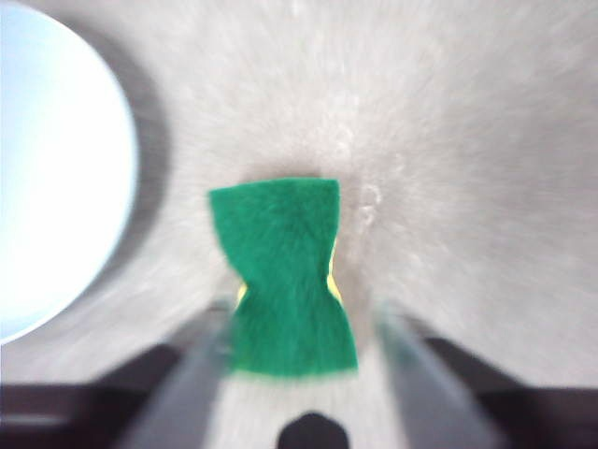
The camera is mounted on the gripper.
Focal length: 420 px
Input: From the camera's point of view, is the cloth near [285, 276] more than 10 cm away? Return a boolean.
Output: true
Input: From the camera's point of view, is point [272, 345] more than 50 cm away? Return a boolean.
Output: false
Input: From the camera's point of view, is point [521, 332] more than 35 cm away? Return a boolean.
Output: false
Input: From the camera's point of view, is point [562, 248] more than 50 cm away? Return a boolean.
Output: false
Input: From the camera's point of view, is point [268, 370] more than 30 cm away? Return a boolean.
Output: false
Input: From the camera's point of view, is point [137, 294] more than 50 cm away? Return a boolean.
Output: false
